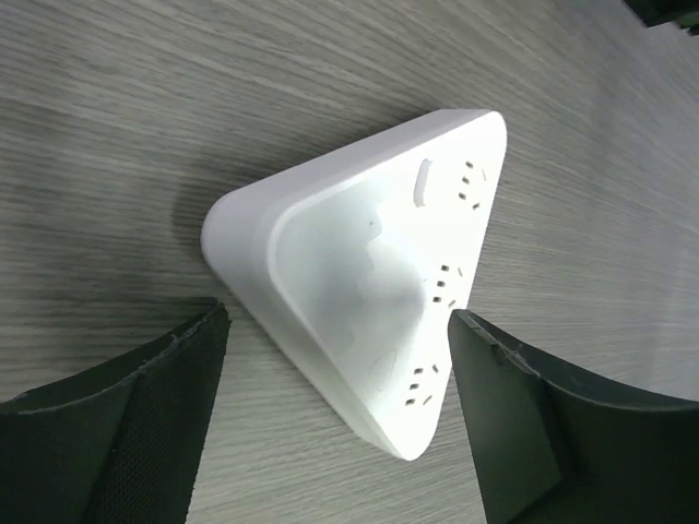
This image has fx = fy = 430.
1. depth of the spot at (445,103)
About 20.2 cm from the camera.
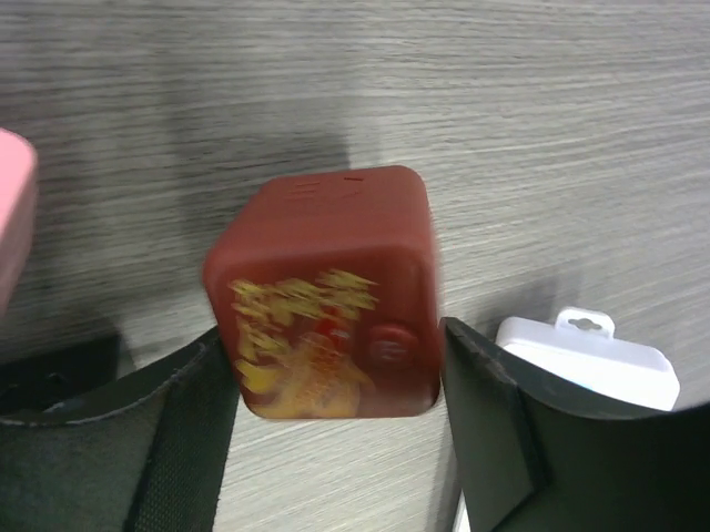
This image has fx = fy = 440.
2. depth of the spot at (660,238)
About 27.0 cm from the camera.
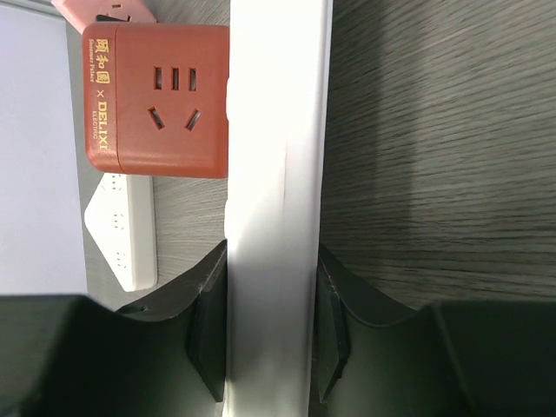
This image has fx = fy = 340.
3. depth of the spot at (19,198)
About 71.1 cm from the camera.
